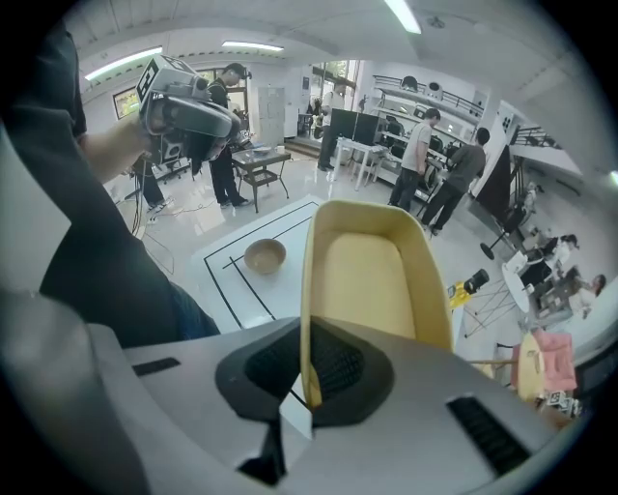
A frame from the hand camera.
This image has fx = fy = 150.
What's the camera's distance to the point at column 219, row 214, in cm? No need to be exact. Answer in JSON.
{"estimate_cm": 178}

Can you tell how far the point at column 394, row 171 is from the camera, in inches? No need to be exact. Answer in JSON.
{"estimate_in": 108}

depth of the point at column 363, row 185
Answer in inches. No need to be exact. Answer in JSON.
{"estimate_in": 103}

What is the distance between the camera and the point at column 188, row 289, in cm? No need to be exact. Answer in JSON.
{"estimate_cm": 109}

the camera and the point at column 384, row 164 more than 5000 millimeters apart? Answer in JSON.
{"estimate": false}

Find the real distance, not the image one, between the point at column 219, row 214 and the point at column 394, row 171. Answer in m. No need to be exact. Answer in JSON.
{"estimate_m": 3.46}

